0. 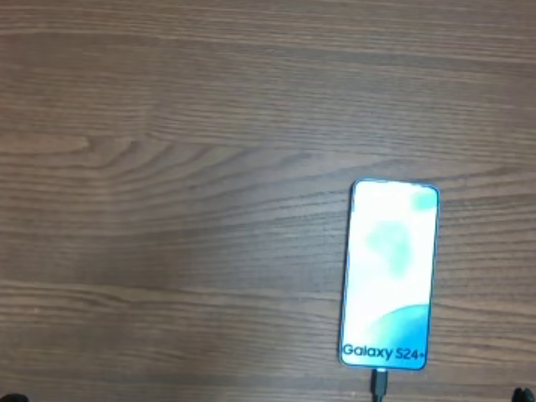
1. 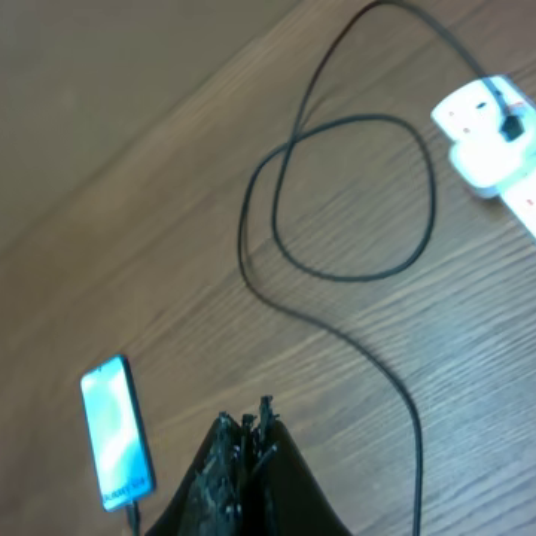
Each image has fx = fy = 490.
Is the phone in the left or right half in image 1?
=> Left.
